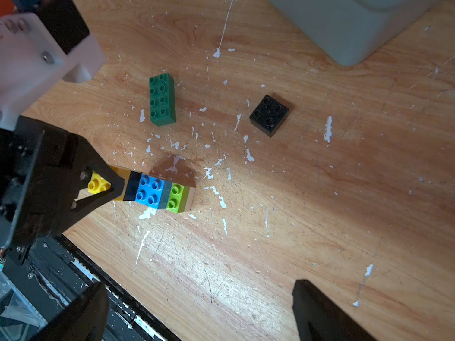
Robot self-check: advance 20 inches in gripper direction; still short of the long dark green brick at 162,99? No
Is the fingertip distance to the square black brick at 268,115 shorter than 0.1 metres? No
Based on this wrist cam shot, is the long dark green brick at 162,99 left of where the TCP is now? Yes
